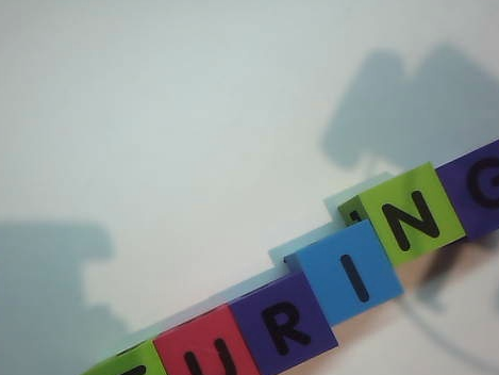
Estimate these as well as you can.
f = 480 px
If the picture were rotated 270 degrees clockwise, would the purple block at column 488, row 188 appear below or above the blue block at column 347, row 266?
above
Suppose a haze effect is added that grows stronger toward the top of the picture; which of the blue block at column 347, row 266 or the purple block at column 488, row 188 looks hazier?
the purple block
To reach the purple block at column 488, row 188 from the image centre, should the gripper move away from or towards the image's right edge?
towards
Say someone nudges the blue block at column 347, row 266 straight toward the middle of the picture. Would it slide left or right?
left
